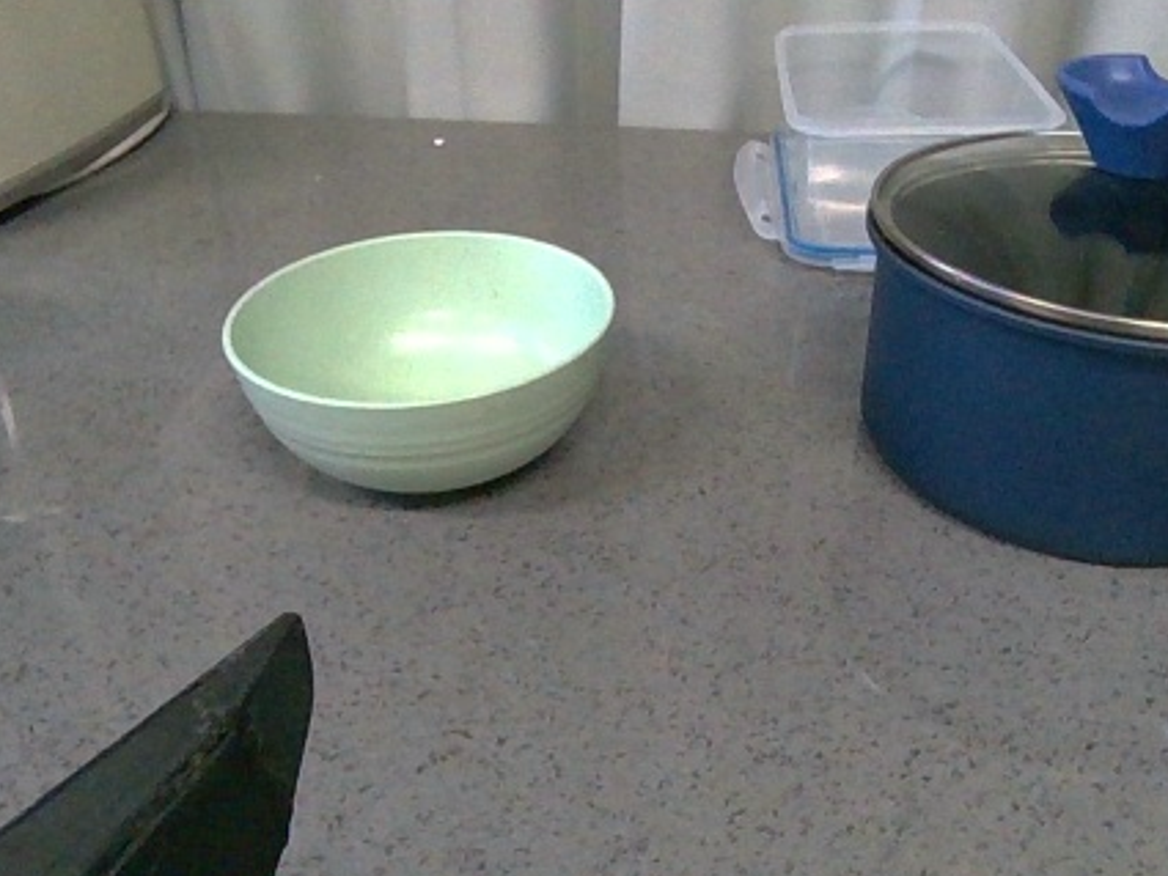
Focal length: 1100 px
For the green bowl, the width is 111 millimeters.
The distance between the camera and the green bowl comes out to 426 millimeters.
